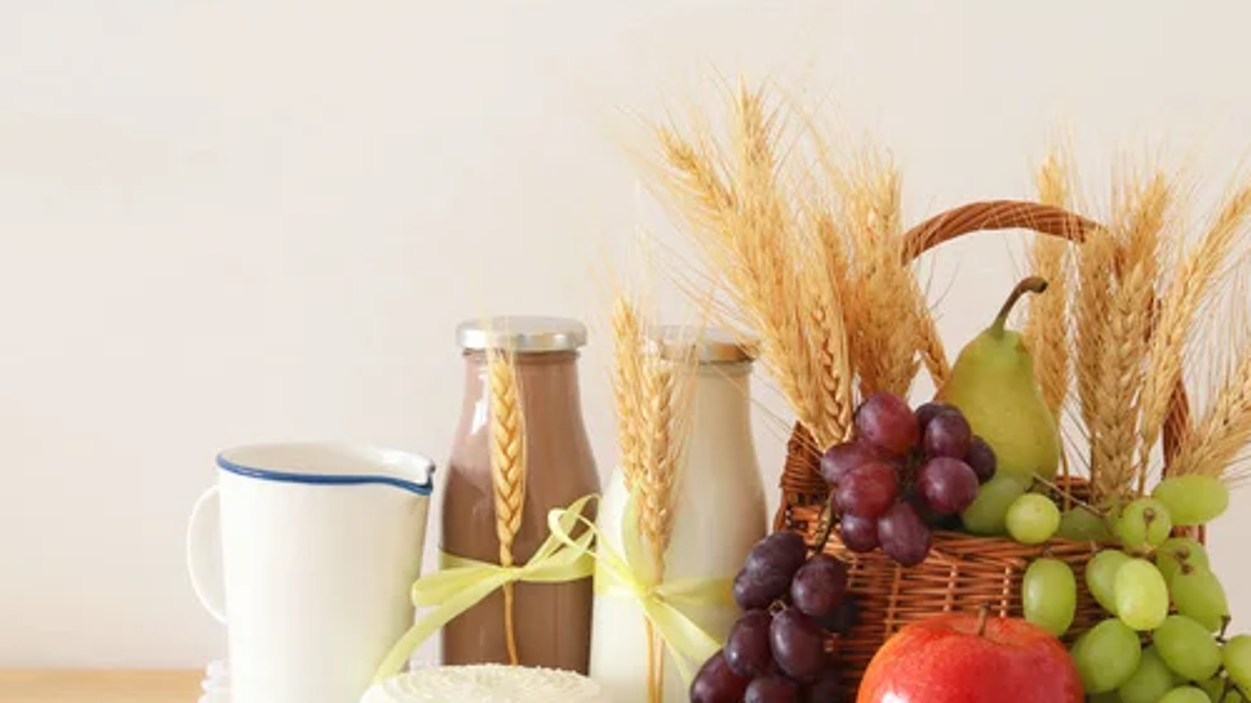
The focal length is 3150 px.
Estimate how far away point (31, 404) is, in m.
1.49
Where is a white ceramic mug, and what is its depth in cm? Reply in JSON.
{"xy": [308, 574], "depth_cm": 128.6}
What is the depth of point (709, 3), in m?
1.47
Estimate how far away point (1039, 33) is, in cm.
148.6
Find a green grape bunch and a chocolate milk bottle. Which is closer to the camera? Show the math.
Green grape bunch: pixel (1159, 671), depth ≈ 119.8 cm
Chocolate milk bottle: pixel (544, 491), depth ≈ 132.3 cm
Depths: 119.8 < 132.3
Closer to the camera: green grape bunch
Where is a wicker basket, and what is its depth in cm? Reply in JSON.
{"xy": [952, 551], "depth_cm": 122.6}
